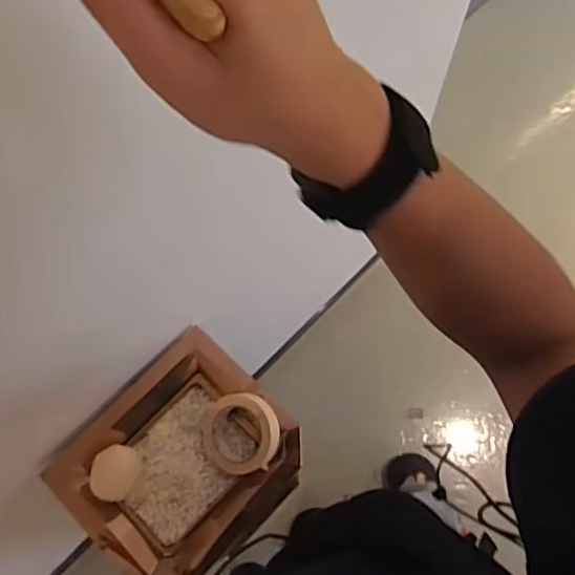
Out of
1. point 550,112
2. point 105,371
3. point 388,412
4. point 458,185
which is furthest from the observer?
point 550,112

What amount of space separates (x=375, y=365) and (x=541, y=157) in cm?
95.3

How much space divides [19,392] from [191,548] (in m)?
0.334

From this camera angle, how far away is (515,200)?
2.035 metres

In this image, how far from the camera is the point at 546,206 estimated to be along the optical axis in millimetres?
2136

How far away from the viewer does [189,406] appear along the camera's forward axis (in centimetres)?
92.6

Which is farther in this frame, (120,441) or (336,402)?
(336,402)

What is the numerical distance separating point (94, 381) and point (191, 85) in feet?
2.485

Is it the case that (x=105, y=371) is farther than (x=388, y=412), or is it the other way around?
(x=388, y=412)

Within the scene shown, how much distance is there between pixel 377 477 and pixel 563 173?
135.2cm

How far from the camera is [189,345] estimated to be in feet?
3.014

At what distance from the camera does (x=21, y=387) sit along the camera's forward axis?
77.5cm

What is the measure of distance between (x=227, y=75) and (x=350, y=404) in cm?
148.9

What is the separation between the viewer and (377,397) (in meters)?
1.584

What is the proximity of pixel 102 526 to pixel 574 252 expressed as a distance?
1980 millimetres

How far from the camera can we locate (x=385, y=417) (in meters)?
1.574

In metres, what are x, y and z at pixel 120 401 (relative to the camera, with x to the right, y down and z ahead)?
(-0.254, 0.173, 0.908)

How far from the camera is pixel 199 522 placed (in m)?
0.879

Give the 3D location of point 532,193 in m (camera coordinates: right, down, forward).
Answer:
(0.831, -0.318, 2.026)

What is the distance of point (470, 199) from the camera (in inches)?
10.98

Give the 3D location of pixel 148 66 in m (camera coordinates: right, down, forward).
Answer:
(-0.042, -0.067, 0.180)

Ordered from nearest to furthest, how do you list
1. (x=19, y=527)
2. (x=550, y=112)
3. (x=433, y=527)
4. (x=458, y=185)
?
1. (x=458, y=185)
2. (x=433, y=527)
3. (x=19, y=527)
4. (x=550, y=112)

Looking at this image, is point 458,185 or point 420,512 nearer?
point 458,185
